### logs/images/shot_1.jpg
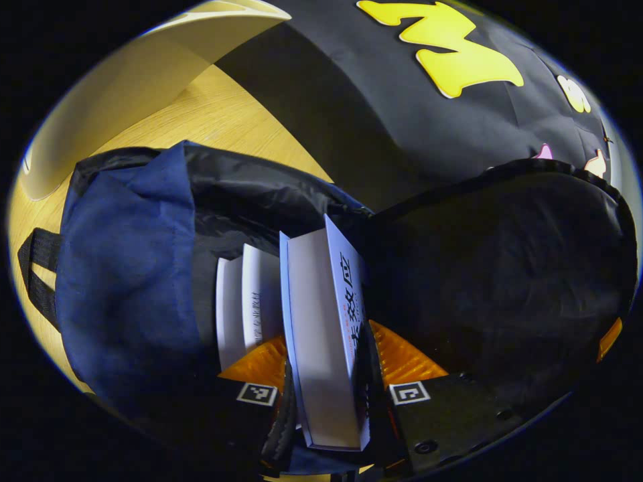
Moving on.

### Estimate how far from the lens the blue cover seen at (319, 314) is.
about 0.103m

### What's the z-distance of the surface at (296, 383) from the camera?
about 0.086m

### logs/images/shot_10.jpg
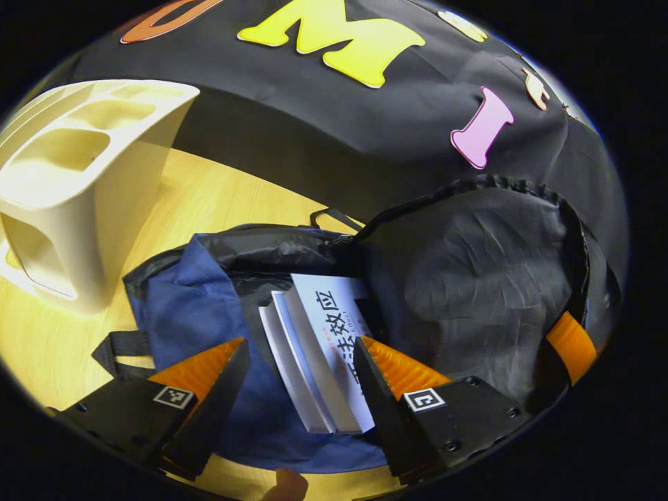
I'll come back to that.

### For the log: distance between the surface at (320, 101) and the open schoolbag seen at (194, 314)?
about 0.461m

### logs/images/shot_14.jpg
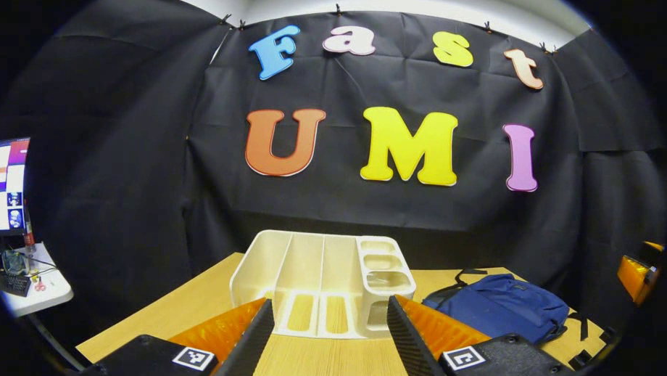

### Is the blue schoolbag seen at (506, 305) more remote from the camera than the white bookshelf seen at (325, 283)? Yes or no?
no

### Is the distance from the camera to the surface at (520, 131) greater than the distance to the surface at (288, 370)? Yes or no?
yes

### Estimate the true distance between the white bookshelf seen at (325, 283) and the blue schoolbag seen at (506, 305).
about 0.473m

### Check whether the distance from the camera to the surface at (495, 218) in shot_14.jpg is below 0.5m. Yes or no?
no

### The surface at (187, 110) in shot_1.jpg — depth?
about 0.181m

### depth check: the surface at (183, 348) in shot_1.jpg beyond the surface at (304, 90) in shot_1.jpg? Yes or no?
no

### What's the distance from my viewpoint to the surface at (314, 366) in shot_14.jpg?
about 0.261m

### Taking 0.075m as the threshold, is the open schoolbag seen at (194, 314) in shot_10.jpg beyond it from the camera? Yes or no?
yes

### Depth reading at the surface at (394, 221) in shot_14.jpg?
about 0.745m

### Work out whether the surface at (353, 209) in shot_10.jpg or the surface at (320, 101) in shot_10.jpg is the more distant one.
the surface at (353, 209) in shot_10.jpg

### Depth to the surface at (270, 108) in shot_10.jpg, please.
about 0.337m

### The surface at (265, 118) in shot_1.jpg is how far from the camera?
about 0.346m

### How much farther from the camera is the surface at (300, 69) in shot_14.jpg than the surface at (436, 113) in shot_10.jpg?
0.456m

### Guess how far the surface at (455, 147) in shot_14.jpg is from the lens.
about 0.731m

